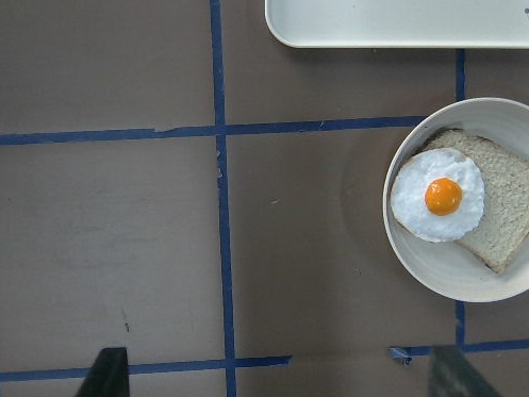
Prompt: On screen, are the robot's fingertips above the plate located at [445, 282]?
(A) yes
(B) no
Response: (B) no

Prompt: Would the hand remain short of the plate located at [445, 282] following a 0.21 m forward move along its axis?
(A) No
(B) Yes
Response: (B) Yes

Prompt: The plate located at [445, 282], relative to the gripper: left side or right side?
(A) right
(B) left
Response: (A) right

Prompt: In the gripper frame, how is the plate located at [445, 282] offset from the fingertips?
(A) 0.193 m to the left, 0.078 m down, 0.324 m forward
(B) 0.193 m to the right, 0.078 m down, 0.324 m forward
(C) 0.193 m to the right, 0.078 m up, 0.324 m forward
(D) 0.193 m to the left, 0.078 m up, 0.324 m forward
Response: (B) 0.193 m to the right, 0.078 m down, 0.324 m forward

